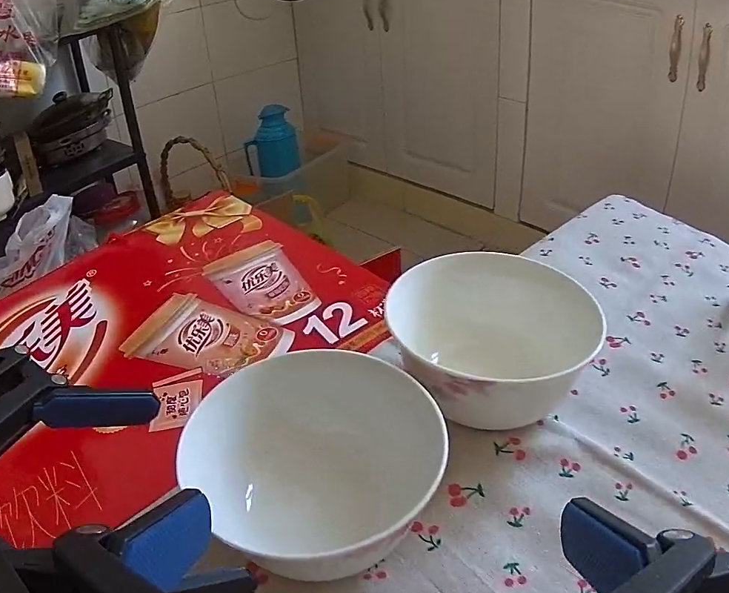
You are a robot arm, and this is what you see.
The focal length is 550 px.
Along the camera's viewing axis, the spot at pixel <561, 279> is 294 mm out.
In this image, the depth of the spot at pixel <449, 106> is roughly 1394 mm.
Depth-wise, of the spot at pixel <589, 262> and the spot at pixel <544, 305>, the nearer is the spot at pixel <544, 305>.
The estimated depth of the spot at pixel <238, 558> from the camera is 222 mm.
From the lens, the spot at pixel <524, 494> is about 240 mm away.
